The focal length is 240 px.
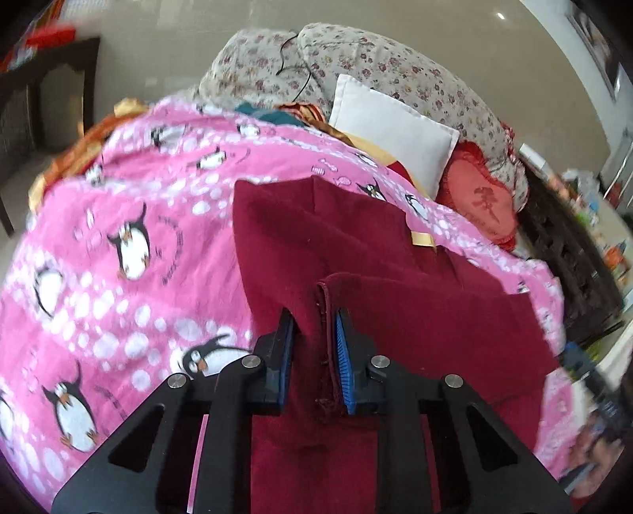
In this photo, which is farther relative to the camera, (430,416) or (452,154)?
(452,154)

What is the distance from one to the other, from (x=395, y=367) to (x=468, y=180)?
81.4 cm

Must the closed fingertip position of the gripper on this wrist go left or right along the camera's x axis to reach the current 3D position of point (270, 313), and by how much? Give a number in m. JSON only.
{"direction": "left", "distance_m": 0.024}

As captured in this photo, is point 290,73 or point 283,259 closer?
point 283,259

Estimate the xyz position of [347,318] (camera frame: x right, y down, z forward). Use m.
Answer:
(0.016, 0.028, 0.110)

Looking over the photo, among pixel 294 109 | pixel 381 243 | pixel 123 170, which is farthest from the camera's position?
pixel 294 109

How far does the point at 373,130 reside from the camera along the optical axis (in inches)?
21.80

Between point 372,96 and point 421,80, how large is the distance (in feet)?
0.684

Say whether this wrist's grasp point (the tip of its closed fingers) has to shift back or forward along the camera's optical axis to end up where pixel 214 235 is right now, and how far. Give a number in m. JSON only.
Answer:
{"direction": "forward", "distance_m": 0.029}

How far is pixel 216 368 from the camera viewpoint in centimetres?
13.5

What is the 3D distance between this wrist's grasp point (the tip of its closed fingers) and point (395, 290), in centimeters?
6.3

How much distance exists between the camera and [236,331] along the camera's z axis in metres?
0.143

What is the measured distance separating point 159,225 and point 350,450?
0.204 m

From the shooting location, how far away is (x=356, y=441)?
0.413 feet

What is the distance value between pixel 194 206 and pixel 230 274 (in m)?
0.063

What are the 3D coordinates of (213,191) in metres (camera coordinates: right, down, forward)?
(-0.081, -0.054, 0.181)

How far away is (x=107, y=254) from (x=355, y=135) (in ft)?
1.906

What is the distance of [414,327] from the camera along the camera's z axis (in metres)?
0.148

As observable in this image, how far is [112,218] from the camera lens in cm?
14.5

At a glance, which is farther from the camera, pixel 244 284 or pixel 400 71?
pixel 400 71

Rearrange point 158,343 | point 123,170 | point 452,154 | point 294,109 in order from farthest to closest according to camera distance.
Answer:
point 452,154 → point 294,109 → point 123,170 → point 158,343

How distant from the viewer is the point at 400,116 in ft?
1.842

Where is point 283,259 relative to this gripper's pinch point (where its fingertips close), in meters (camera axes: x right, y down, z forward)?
(-0.016, -0.034, 0.006)

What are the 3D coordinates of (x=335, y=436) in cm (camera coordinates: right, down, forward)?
(1.4, 11.2, 12.2)

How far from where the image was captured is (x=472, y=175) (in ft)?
2.165

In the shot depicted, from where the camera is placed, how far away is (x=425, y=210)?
352 millimetres

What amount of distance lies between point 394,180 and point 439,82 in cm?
57.8
